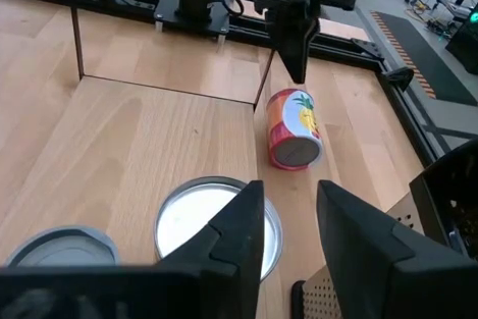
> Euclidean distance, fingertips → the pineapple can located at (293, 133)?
Roughly 26.7 cm.
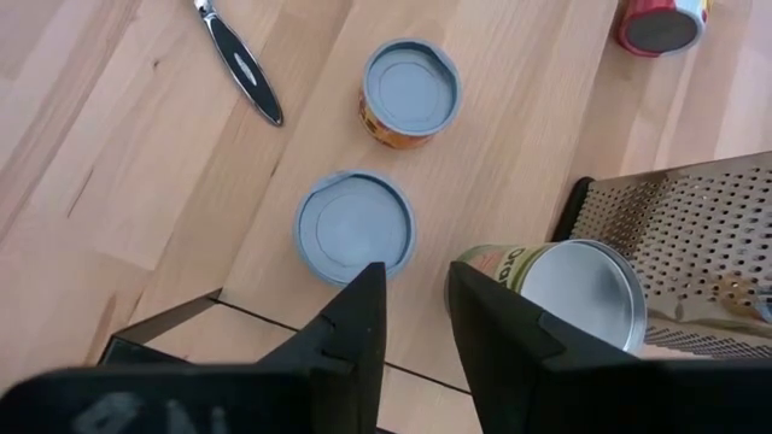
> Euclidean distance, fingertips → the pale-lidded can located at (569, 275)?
Roughly 10.7 cm.
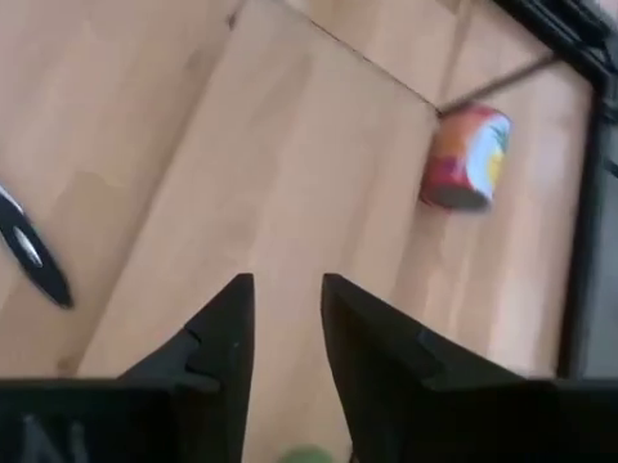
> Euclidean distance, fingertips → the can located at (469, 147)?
Roughly 33.7 cm.
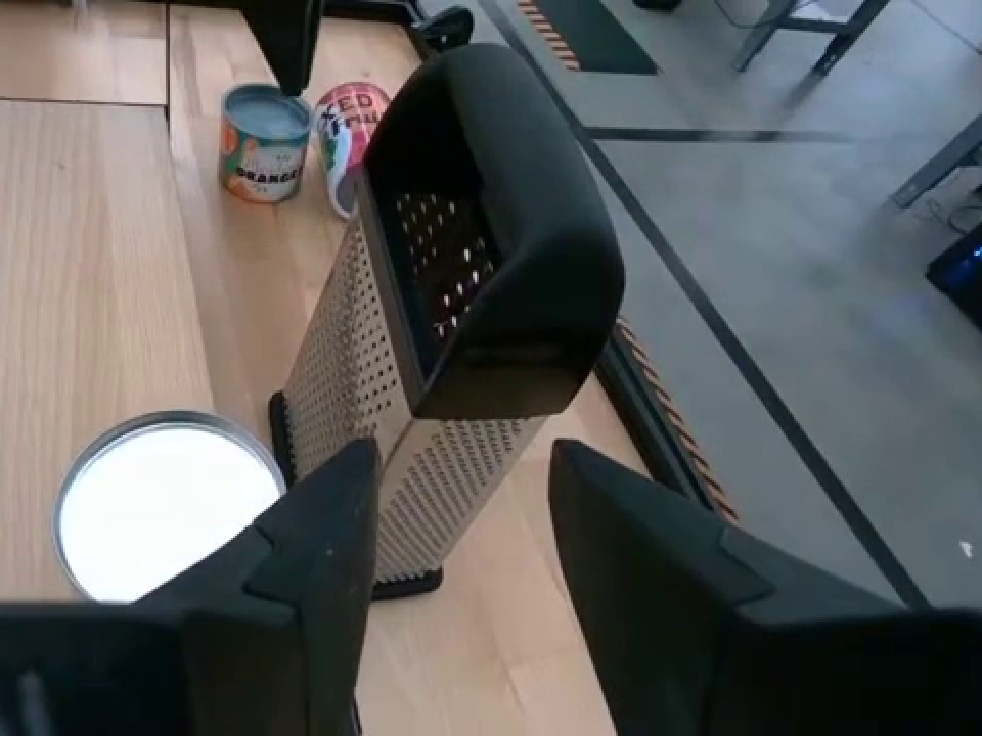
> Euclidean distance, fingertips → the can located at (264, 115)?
Roughly 40.9 cm.
